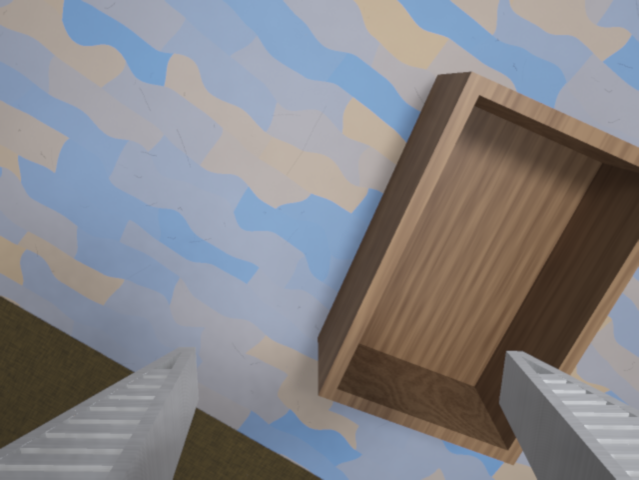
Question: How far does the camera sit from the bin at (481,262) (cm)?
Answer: 28.4 centimetres.

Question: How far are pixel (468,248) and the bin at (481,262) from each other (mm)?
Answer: 11 millimetres.

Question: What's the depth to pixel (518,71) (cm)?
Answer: 25.8 centimetres.

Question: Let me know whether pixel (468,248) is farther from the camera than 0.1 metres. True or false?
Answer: True.

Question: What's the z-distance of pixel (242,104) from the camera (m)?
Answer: 0.262 metres.

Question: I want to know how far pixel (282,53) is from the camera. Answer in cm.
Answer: 25.5 centimetres.

